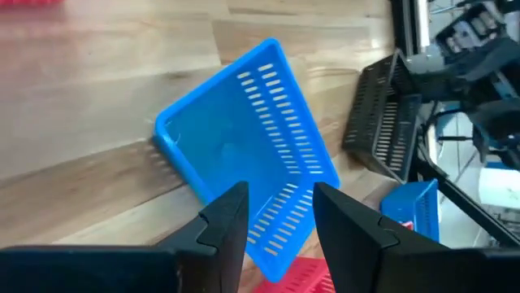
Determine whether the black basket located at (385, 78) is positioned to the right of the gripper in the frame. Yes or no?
Yes
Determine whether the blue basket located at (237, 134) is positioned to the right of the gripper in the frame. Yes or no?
No
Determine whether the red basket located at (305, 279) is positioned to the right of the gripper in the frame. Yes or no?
Yes
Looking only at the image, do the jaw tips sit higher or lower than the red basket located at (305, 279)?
Higher
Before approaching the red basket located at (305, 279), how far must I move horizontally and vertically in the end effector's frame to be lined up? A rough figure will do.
Right by 0.03 m, then down by 0.15 m
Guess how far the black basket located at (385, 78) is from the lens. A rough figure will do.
Around 0.34 m
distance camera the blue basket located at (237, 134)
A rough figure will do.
Around 0.25 m
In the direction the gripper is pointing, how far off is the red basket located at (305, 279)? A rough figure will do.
Around 0.10 m
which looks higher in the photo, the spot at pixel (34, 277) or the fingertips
The fingertips
